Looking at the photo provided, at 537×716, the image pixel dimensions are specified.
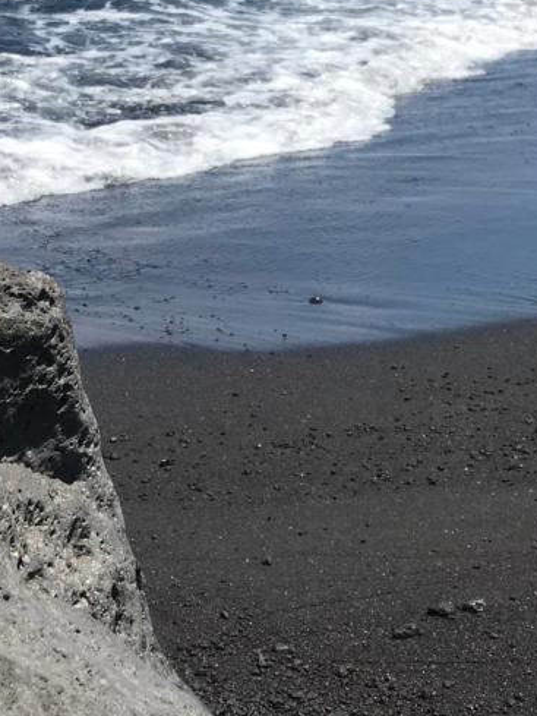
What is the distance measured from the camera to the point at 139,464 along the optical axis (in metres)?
5.51

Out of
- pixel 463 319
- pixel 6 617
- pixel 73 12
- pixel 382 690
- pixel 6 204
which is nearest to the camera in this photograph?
pixel 6 617

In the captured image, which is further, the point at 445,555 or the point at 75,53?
the point at 75,53

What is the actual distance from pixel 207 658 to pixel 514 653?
0.98 m

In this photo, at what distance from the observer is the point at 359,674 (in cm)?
422

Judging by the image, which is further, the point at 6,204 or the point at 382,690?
the point at 6,204

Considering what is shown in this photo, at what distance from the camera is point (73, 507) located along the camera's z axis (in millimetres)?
3719

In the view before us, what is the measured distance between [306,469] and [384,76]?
7.27 metres

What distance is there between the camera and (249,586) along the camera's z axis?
4.68 metres

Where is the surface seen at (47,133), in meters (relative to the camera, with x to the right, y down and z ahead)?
(-1.66, -1.68, 10.02)

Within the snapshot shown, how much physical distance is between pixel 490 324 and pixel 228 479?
208cm

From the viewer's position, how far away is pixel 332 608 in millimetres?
4563

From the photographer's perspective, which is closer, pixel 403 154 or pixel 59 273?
pixel 59 273

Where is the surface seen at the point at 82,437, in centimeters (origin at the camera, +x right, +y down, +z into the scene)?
(-53, 23, 387)

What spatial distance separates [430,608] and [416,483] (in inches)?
35.7

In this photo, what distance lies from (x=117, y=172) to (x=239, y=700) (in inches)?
229

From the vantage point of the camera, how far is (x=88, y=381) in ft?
20.3

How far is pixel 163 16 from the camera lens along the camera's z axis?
14404 millimetres

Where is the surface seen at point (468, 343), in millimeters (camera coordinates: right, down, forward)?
(990, -73, 6656)

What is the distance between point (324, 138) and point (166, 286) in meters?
3.34

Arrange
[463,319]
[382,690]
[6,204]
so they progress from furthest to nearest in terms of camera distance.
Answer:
[6,204] > [463,319] > [382,690]

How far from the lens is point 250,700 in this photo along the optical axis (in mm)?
4099

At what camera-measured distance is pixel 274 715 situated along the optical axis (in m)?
4.04
